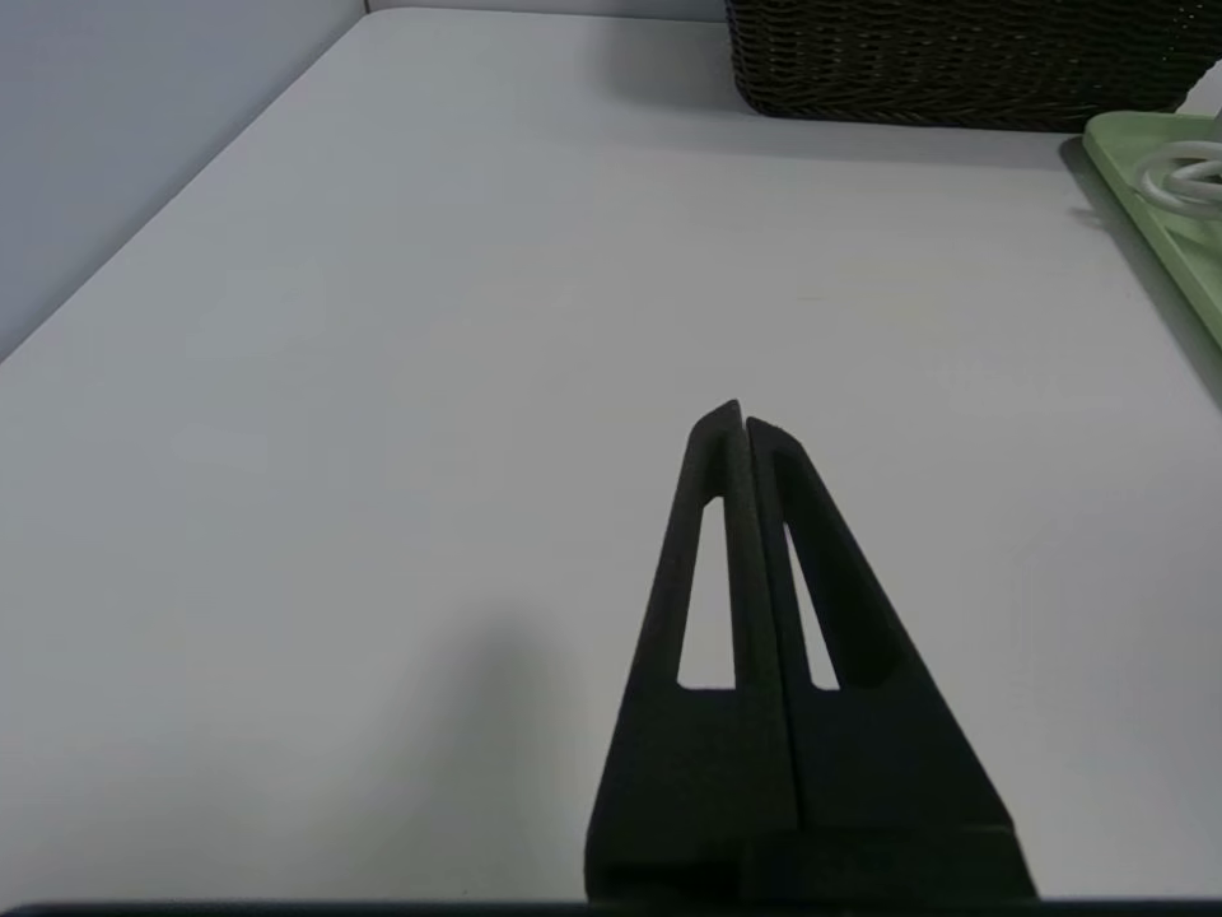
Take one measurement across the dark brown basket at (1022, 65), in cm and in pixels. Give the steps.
True size ≈ 23.7 cm
Opposite edges: (733, 65), (1211, 65)
Apparent size = 1211 - 733 = 478 px
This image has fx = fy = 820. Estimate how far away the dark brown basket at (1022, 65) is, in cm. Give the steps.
Distance from the camera = focal length × true size / apparent size = 820 × 23.7 / 478 = 40.7 cm
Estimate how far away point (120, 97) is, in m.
0.331
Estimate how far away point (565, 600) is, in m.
0.214
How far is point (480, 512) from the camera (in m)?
0.235
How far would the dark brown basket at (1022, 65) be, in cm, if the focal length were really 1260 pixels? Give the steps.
Distance from the camera = focal length × true size / apparent size = 1260 × 23.7 / 478 = 62.5 cm
